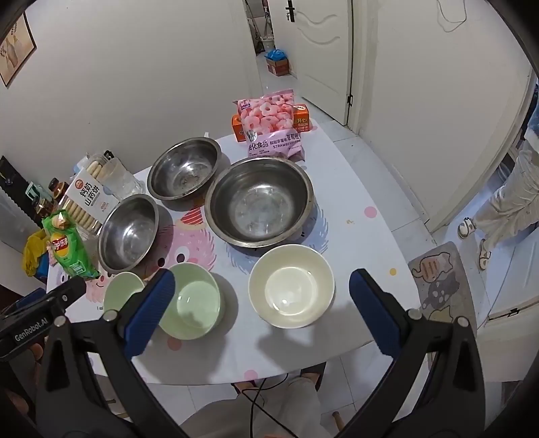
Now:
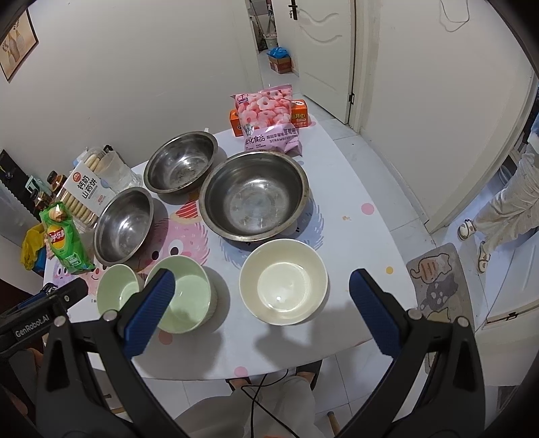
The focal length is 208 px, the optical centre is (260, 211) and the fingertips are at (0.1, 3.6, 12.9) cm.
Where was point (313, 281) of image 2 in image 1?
[320, 285]
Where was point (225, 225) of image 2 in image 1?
[231, 231]
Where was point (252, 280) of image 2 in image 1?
[259, 285]
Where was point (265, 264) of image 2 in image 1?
[272, 269]
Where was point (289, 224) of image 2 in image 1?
[295, 230]
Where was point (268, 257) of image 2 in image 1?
[275, 262]
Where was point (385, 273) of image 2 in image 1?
[389, 275]
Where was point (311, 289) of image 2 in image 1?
[317, 293]
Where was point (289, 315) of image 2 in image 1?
[297, 318]
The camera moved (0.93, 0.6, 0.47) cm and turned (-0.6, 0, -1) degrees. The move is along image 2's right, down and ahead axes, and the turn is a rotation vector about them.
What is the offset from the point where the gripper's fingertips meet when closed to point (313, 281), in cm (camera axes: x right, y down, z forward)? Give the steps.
Same point in image 1: (320, 285)
Lens distortion: small
Without the rotation = (320, 285) rotated by (0.6, 0, 1) degrees = (319, 284)
Shift in x = 319 - 313 = 6 px, too small to triangulate
Depth ≈ 27.6 cm
Right of the camera ≈ 7.6 cm
Down from the camera ≈ 10.0 cm
Offset = (right, down, depth) - fingertips = (7.6, 10.0, 27.6) - (0.1, 3.6, 12.9) = (7.5, 6.4, 14.7) cm
Would the fingertips close on that exact spot? no
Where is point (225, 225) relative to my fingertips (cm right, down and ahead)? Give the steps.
Same point in image 1: (231, 231)
Lens distortion: small
Without the rotation = (231, 231) rotated by (0.6, 0, 1) degrees = (231, 228)
Shift in x = 231 - 225 = 6 px, too small to triangulate
Depth ≈ 34.3 cm
Right of the camera = (x - centre x) * depth / focal length = (225 - 260) * 34.3 / 208 = -5.8 cm
Down from the camera = (y - centre y) * depth / focal length = (225 - 211) * 34.3 / 208 = 2.3 cm
Offset = (right, down, depth) - fingertips = (-5.8, 2.3, 34.3) - (0.1, 3.6, 12.9) = (-5.9, -1.3, 21.4) cm
Would the fingertips close on that exact spot? no
